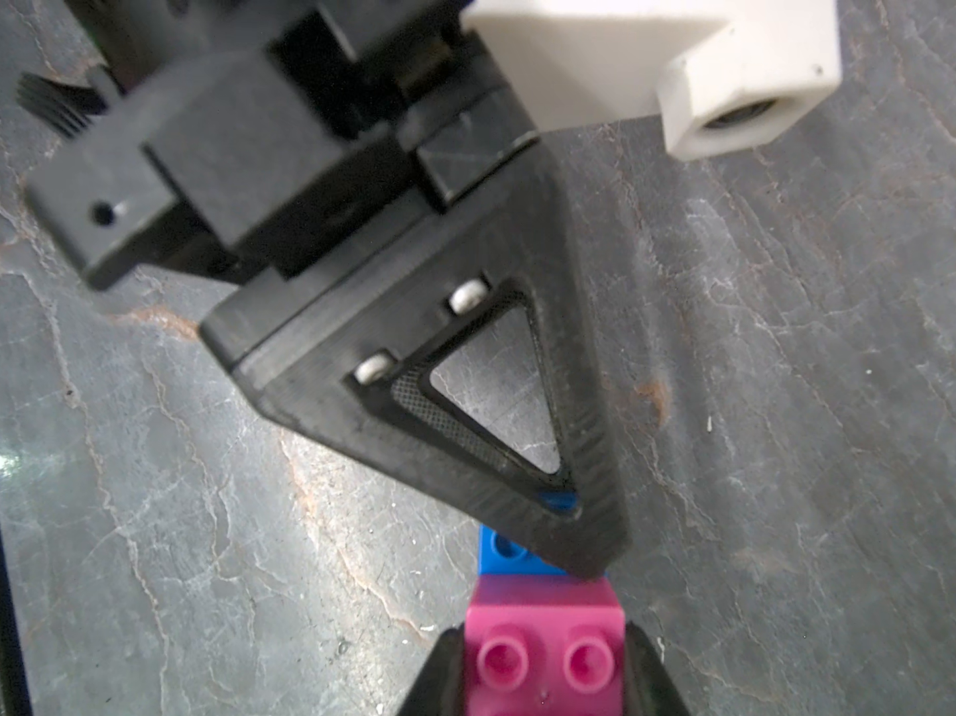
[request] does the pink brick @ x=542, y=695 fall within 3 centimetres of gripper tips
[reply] Yes
